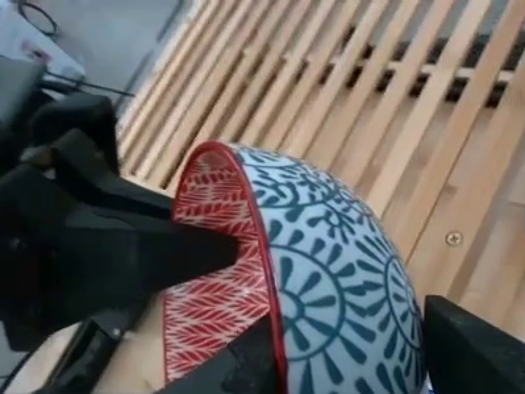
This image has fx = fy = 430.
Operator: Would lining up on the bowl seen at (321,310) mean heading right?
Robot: no
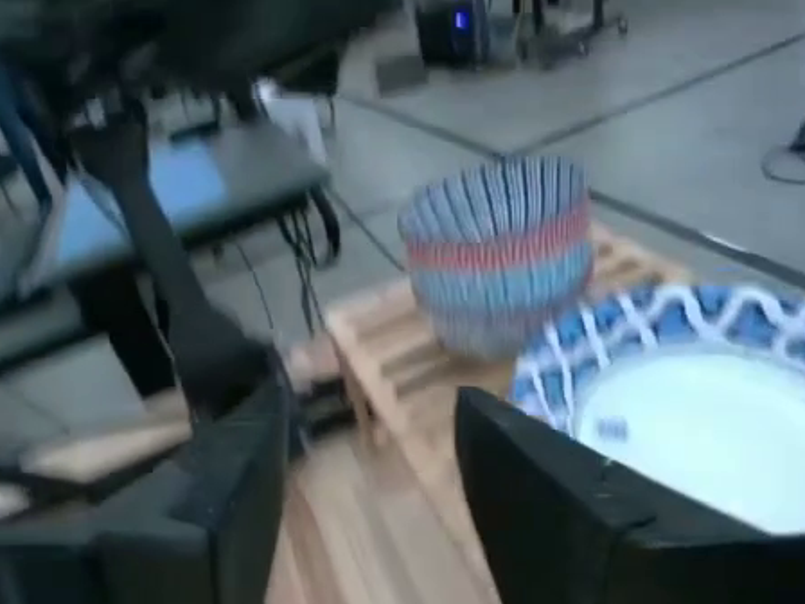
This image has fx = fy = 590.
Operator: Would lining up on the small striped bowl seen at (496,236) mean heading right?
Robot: yes
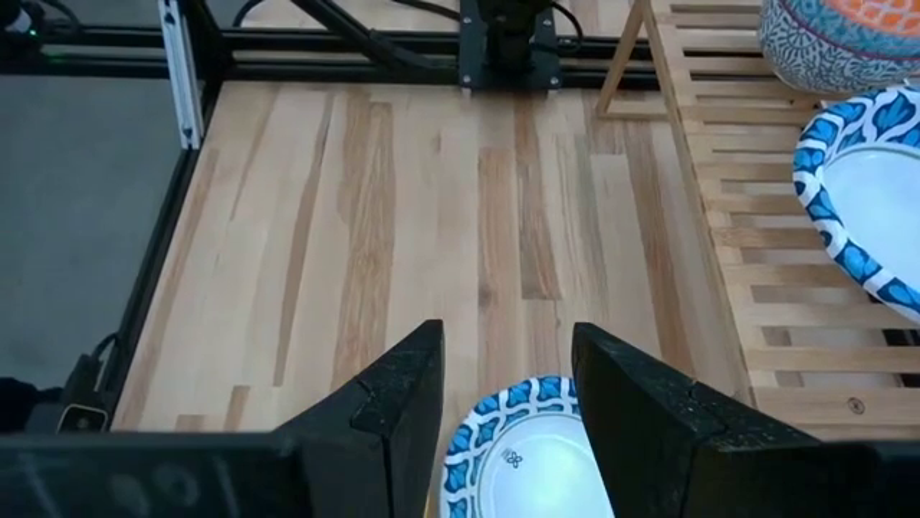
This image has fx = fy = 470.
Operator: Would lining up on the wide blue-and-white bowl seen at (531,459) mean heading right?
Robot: yes
